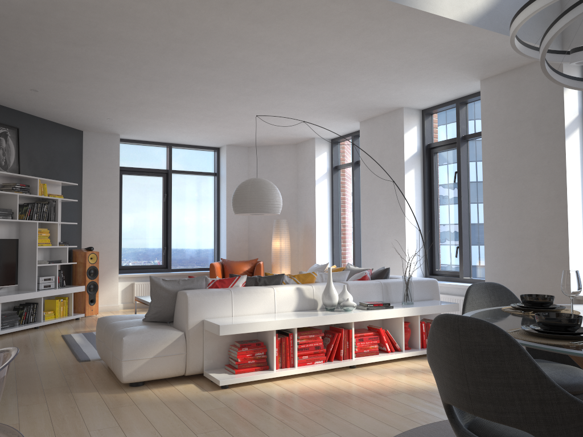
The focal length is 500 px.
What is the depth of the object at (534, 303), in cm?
257.0
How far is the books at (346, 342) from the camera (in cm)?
461.1
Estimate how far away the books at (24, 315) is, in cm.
666.8
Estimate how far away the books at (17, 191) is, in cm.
677.5
